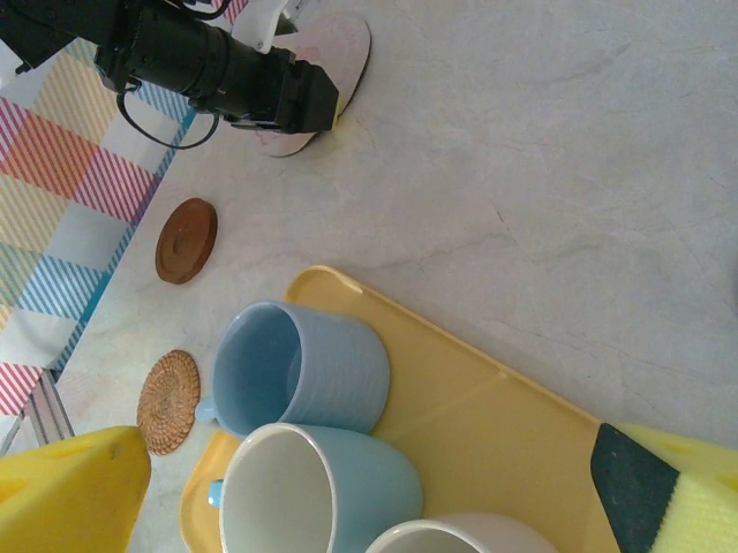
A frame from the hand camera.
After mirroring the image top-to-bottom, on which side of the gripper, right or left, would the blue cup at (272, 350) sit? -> Left.
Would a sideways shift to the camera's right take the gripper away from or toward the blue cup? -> Away from.
